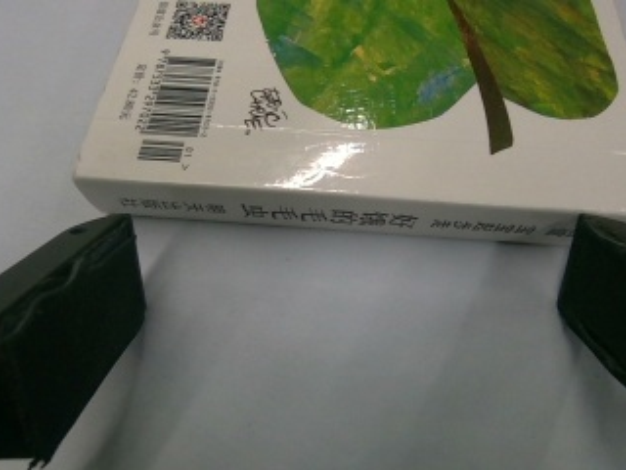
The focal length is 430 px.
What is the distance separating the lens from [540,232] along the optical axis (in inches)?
3.56

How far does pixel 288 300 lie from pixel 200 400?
0.028 m

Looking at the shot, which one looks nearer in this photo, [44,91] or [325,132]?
[325,132]

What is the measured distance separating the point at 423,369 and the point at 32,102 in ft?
0.411

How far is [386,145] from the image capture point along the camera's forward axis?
91 mm

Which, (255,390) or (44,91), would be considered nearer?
(255,390)

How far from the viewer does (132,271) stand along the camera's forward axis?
79 millimetres

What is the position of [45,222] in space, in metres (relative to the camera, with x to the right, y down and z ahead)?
(-0.065, -0.003, 0.105)

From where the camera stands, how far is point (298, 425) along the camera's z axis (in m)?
0.086

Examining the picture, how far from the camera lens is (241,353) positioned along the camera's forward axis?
0.092 meters

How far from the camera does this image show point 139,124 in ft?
0.279

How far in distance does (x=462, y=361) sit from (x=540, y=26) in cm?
7.8

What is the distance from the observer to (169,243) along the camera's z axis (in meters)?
0.102

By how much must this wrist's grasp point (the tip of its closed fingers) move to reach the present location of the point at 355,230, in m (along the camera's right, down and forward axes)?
(-0.003, -0.003, -0.011)

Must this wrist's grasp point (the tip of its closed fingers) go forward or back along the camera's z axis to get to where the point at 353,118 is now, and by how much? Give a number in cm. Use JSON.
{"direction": "back", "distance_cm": 2.5}

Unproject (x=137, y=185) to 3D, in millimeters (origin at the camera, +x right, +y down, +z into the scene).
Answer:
(-33, -9, 82)

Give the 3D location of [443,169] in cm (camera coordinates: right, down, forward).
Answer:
(2.8, -1.4, 9.0)

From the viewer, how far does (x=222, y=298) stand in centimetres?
9.7

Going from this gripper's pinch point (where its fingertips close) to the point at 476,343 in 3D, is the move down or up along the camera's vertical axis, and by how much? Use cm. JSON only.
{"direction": "down", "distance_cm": 2.2}

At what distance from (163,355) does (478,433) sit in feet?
0.222

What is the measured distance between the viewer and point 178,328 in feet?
0.310

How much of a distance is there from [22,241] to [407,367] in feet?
0.311

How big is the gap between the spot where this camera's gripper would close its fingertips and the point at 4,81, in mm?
112

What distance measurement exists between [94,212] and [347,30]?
0.244 feet
